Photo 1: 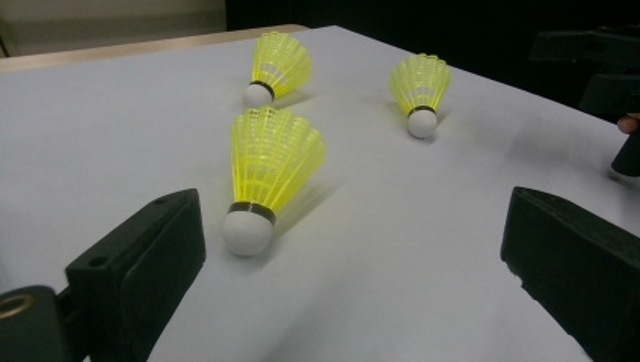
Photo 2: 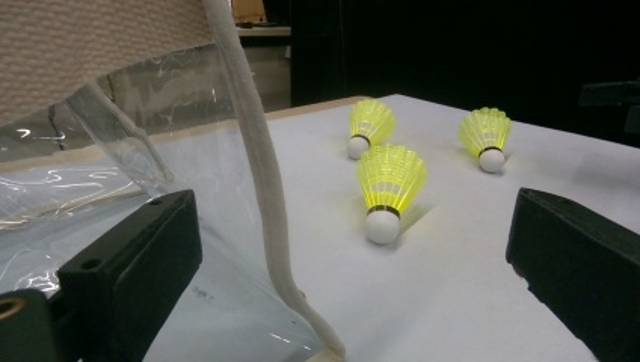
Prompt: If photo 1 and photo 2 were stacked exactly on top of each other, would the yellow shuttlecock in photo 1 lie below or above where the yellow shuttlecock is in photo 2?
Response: above

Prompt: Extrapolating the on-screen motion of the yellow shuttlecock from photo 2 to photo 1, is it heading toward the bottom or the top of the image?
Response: the top

